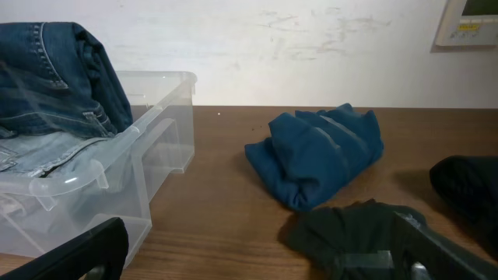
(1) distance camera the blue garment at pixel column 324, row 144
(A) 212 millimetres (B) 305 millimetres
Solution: (B) 305 millimetres
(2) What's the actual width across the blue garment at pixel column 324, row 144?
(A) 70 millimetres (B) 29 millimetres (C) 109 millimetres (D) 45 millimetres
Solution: (C) 109 millimetres
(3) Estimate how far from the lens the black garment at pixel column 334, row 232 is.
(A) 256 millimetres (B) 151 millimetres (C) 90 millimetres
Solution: (A) 256 millimetres
